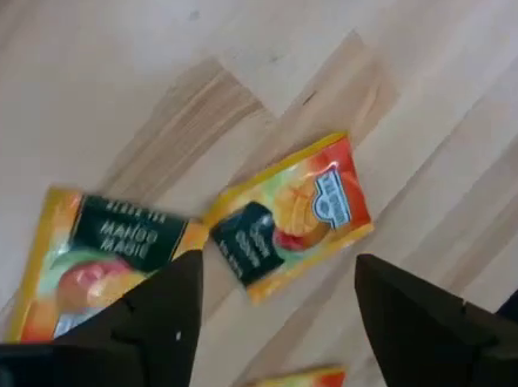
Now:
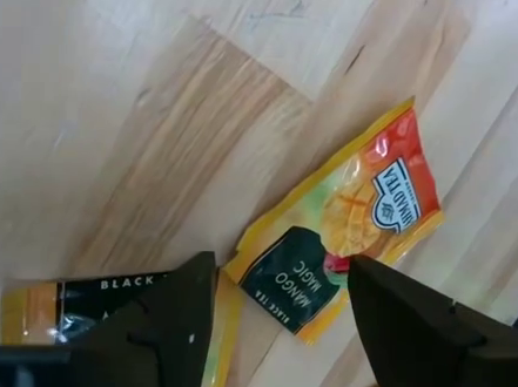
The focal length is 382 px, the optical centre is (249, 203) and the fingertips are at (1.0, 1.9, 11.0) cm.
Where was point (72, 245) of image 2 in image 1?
[108, 175]
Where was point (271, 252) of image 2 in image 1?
[235, 216]
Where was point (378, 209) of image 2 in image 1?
[317, 204]
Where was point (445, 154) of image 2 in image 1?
[377, 179]
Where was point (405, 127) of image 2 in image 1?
[339, 149]
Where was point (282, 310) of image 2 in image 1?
[238, 264]
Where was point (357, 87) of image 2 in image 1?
[309, 116]
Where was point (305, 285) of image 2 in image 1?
[257, 250]
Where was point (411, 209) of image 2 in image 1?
[343, 211]
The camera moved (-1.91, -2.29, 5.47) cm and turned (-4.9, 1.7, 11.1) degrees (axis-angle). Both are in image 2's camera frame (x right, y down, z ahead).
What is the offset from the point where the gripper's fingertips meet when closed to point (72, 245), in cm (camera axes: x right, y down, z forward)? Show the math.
Match in image 1: (108, 175)
Lens distortion: small
Without the rotation = (108, 175) rotated by (4.9, -1.7, -11.1) degrees = (88, 171)
Shift in y = 171 - 245 = -74 px
Pixels from centre = 171 - 203 = -32 px
Depth = (focal length · move down - pixels from centre · move ahead) / shift = (382 · (-2.29) - (-32) · 5.47) / (-74) = (-874.78 - (-175.04)) / (-74) = -699.74 / (-74) = 9.5 cm
Right of the camera = (x - centre x) · depth / focal length = (72 - 249) · 9.5 / 382 = -4.4 cm
Down from the camera = (y - centre y) · depth / focal length = (245 - 203) · 9.5 / 382 = 1.0 cm
From the fingertips = (right, down, depth) - fingertips = (-4.4, 1.0, 9.5) - (1.0, 1.9, 11.0) = (-5.4, -0.9, -1.5) cm
Between the fingers? no
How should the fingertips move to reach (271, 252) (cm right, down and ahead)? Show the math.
Match in image 1: (235, 216)
Lens distortion: small
Without the rotation = (235, 216) rotated by (4.9, -1.7, -11.1) degrees = (223, 187)
Shift in y = 187 - 252 = -65 px
Pixels from centre = 187 - 203 = -16 px
Depth = (focal length · move down - pixels from centre · move ahead) / shift = (382 · (-2.29) - (-16) · 5.47) / (-65) = (-874.78 - (-87.52)) / (-65) = -787.26 / (-65) = 12.1 cm
Right of the camera = (x - centre x) · depth / focal length = (271 - 249) · 12.1 / 382 = 0.7 cm
Down from the camera = (y - centre y) · depth / focal length = (252 - 203) · 12.1 / 382 = 1.6 cm
From the fingertips = (right, down, depth) - fingertips = (0.7, 1.6, 12.1) - (1.0, 1.9, 11.0) = (-0.3, -0.3, 1.1) cm
Between the fingers? maybe
